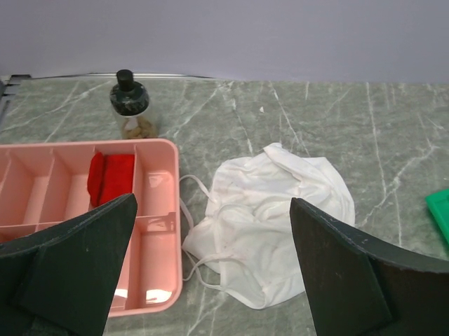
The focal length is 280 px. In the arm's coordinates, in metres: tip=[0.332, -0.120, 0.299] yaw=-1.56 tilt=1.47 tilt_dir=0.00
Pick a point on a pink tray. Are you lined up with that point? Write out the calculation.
Pink tray: pixel (45, 206)
Where the gripper would land if lowered straight down: (198, 293)
Gap right in the picture ≈ -0.214 m
Gap up in the picture ≈ 0.090 m
Picture right, in the arm's axes = (cos(yaw), sin(yaw)) = (cos(-1.56), sin(-1.56)) = (0.011, -1.000)
Picture up, in the arm's axes = (-sin(yaw), cos(yaw)) = (1.000, 0.011)
Move = gap right × picture right + gap up × picture up = -0.214 × (0.011, -1.000) + 0.090 × (1.000, 0.011) = (0.088, 0.215) m
Target = tip + move = (0.332, -0.120) + (0.088, 0.215) = (0.420, 0.095) m
Length of the move = √(0.088² + 0.215²) = 0.232 m
Lined up (within 0.02 m)? 0.232 ≥ 0.02, so no
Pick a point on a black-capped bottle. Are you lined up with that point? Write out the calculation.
Black-capped bottle: pixel (128, 96)
Where the gripper would land if lowered straight down: (198, 293)
Gap right in the picture ≈ -0.125 m
Gap up in the picture ≈ 0.252 m
Picture right, in the arm's axes = (cos(yaw), sin(yaw)) = (cos(-1.56), sin(-1.56)) = (0.011, -1.000)
Picture up, in the arm's axes = (-sin(yaw), cos(yaw)) = (1.000, 0.011)
Move = gap right × picture right + gap up × picture up = -0.125 × (0.011, -1.000) + 0.252 × (1.000, 0.011) = (0.251, 0.128) m
Target = tip + move = (0.332, -0.120) + (0.251, 0.128) = (0.583, 0.008) m
Length of the move = √(0.251² + 0.128²) = 0.282 m
Lined up (within 0.02 m)? 0.282 ≥ 0.02, so no
